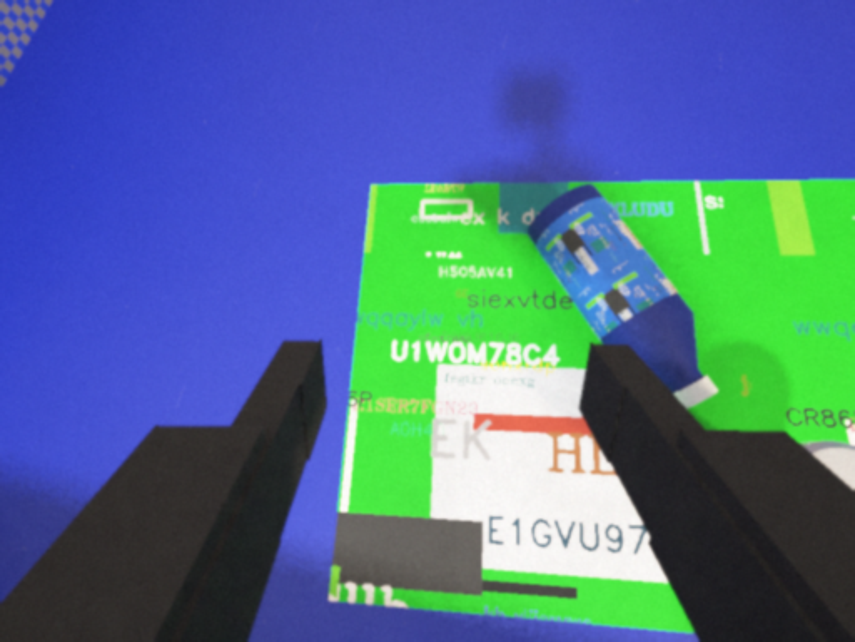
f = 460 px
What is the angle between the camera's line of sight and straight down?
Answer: approximately 18 deg
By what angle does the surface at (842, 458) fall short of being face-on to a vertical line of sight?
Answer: approximately 0 deg
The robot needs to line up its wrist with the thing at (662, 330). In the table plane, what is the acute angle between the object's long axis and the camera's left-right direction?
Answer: approximately 62 deg
